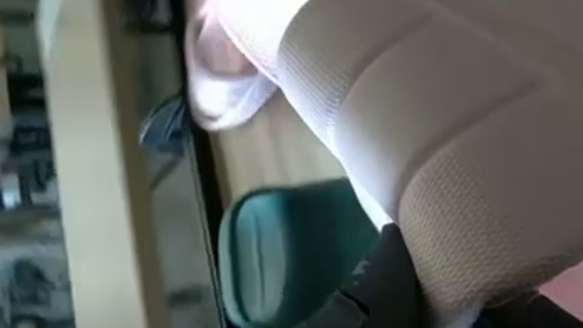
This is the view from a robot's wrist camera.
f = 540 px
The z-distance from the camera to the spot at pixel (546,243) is 75 mm.
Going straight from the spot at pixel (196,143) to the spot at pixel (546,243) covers 535 mm.
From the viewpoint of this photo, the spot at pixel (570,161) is 82 mm away.
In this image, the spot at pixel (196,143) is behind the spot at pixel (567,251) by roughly 518 mm.
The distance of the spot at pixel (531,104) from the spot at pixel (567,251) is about 29 mm.
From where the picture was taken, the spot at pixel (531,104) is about 90 mm away.
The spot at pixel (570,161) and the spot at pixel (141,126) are 253 mm apart.
